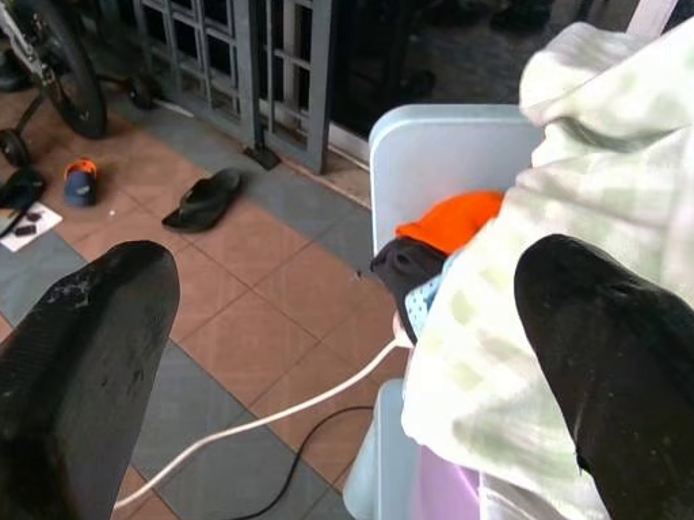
| depth to point column 76, row 134 | 1.322 m |
| point-to-point distance point column 622, row 432–point column 593, row 394 | 0.008 m |
| point column 293, row 332 depth estimate | 1.019 m |
| greater camera distance (point column 641, row 127, point column 622, row 432) | point column 641, row 127 |
| point column 243, row 122 compared to point column 593, row 394, nearer | point column 593, row 394 |
